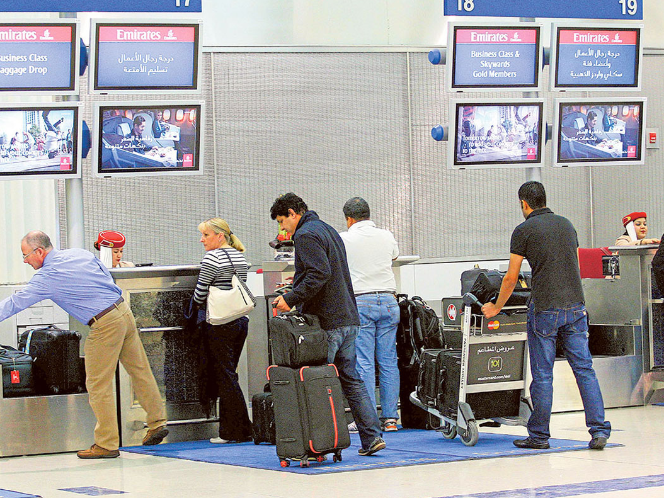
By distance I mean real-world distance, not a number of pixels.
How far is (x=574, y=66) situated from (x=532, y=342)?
173 inches

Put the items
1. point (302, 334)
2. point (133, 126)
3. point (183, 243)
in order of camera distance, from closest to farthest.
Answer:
point (302, 334) → point (133, 126) → point (183, 243)

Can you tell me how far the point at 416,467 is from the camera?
12.4 m

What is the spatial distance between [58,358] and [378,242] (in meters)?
2.28

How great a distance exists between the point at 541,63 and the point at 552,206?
5.86 meters

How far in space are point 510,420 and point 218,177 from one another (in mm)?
7174

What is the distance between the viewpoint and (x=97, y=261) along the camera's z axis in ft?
47.4

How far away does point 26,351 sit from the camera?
50.6ft

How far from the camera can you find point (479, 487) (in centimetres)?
1084

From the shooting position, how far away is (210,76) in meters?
21.0

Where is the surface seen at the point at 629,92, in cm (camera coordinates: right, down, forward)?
(243, -128, 1892)

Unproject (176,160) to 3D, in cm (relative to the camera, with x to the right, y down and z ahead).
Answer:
(-107, -61, 1600)

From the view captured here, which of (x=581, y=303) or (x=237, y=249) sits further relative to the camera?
(x=237, y=249)

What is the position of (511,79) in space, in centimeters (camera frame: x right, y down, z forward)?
(132, -125, 1702)

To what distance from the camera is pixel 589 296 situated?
18.6 meters

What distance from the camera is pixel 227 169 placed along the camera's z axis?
21035mm

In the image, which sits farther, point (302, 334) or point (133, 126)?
point (133, 126)

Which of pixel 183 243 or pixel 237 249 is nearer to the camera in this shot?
pixel 237 249

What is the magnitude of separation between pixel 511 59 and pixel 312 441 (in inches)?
206

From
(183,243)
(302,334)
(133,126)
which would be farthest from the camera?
(183,243)

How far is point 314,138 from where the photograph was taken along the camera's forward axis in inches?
847

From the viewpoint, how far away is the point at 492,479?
37.3 feet

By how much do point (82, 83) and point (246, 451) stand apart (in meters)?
6.93
